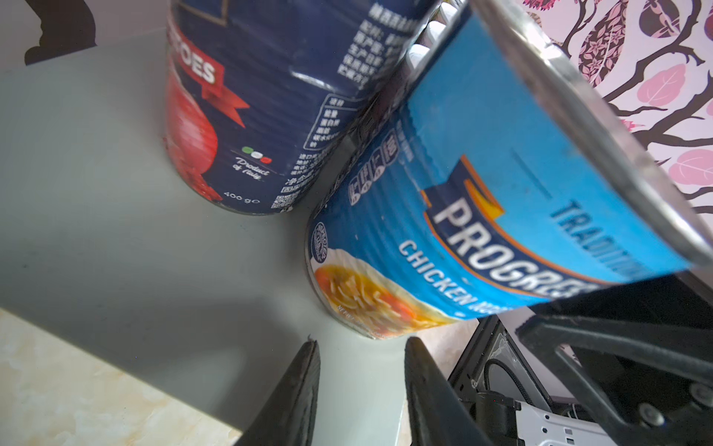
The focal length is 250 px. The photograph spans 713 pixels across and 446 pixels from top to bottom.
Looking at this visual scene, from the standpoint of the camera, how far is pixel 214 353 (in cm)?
9.0

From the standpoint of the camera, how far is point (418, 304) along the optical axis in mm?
82

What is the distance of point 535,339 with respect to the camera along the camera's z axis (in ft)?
0.368

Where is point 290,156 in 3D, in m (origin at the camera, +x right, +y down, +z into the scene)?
(-0.025, -0.018, 0.087)

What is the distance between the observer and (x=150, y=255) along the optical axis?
0.305ft

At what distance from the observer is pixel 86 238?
3.37 inches

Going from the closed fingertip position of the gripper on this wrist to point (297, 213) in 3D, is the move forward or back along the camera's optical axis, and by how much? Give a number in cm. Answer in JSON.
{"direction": "forward", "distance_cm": 4.0}

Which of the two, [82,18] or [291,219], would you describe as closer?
[291,219]

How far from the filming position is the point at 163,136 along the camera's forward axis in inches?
4.49

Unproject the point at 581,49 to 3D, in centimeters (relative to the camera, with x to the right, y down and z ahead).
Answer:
(40.3, -27.5, 45.3)

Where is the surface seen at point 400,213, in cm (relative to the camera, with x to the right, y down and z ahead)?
(1.1, 0.0, 7.1)

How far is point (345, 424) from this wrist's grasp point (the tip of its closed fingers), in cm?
3.1

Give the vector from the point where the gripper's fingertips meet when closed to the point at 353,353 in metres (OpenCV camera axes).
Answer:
(-0.002, 0.011, 0.022)

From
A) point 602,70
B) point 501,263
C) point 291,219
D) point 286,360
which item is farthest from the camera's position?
point 602,70

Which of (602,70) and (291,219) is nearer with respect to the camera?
(291,219)

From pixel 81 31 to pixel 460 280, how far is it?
55.4cm

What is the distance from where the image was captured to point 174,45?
0.068 metres

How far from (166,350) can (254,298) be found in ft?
0.102

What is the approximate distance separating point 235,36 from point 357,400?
0.128 metres

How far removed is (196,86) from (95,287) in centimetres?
7.0

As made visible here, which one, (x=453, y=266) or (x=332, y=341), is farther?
(x=332, y=341)

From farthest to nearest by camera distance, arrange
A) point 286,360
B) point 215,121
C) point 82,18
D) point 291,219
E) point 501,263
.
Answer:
point 82,18 → point 291,219 → point 286,360 → point 215,121 → point 501,263

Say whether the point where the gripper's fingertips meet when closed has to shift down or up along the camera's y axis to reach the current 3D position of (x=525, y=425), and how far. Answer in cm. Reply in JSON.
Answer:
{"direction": "down", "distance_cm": 26.4}

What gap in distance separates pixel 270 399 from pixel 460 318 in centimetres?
6.1

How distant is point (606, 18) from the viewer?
1.383ft

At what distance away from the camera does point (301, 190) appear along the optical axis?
0.377 feet

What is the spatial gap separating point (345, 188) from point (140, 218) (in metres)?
0.080
